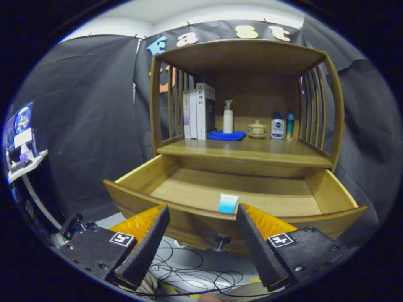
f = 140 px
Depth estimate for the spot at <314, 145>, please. The spot at <314, 145> lies at roughly 35.8 centimetres from the camera.
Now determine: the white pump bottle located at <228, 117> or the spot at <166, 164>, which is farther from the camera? Checking the white pump bottle located at <228, 117> against the spot at <166, 164>, the farther from the camera turns out to be the white pump bottle located at <228, 117>.
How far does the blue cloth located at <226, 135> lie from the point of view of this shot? From where the picture was taken, the blue cloth located at <226, 135> is about 52.6 centimetres away.
